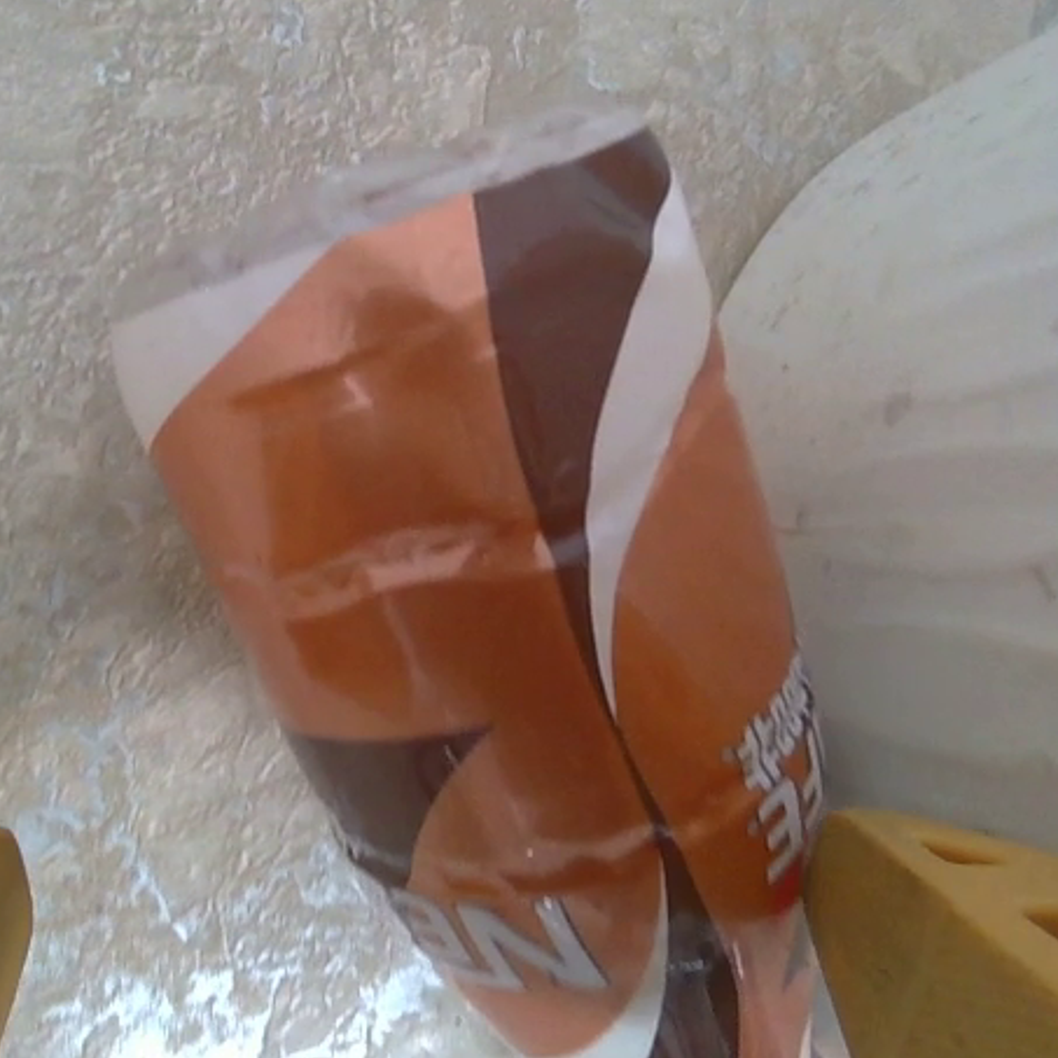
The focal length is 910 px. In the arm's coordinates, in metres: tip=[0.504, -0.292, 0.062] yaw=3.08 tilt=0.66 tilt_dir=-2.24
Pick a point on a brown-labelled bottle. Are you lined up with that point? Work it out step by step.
Brown-labelled bottle: at (458, 624)
Going straight down, the gripper lands at: (409, 856)
Error right in the picture ~ -0.005 m (measured parallel to the ground, though from here the point appears right of the landing spot)
Error up in the picture ~ 0.025 m
Picture right, in the arm's axes = (cos(yaw), sin(yaw)) = (cos(3.08), sin(3.08)) = (-0.998, 0.062)
Picture up, in the arm's axes = (-sin(yaw), cos(yaw)) = (-0.062, -0.998)
Move = error right * picture right + error up * picture up = -0.005 * (-0.998, 0.062) + 0.025 * (-0.062, -0.998) = (0.003, -0.025) m
Target = tip + move = (0.504, -0.292) + (0.003, -0.025) = (0.507, -0.317) m
Distance to move = sqrt(0.003**2 + (-0.025)**2) = 0.025 m
Lined up (within 0.02 m)? 0.025 >= 0.02, so no
